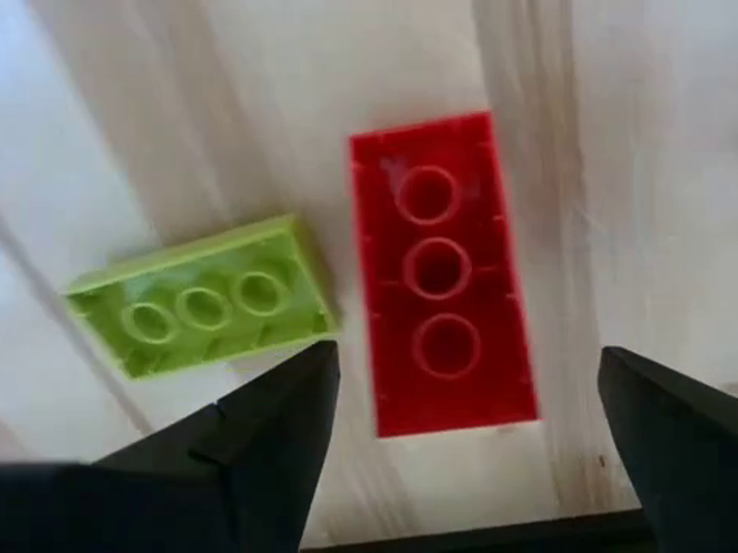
gripper line-up move for the lime brick located at (206,292) (cm; count right and down as positive) = (-6.8, -0.6)
gripper line-up move for the red brick located at (438,275) (cm; use signs: + is right and down) = (-0.8, -1.9)
the lime brick located at (206,292) forward distance from tips along the gripper's pointing direction (cm) = 2.6
